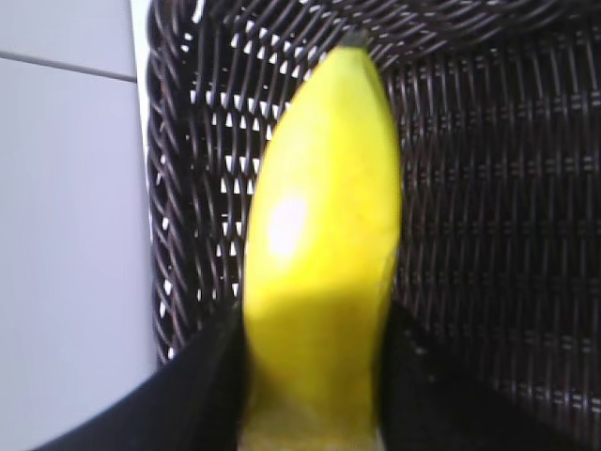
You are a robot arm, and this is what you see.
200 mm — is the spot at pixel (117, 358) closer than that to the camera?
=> no
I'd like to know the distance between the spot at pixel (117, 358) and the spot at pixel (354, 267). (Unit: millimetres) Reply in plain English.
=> Best guess: 453 mm.
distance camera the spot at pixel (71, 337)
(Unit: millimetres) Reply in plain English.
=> The camera is 444 mm from the spot at pixel (71, 337).
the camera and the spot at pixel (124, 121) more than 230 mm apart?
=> yes
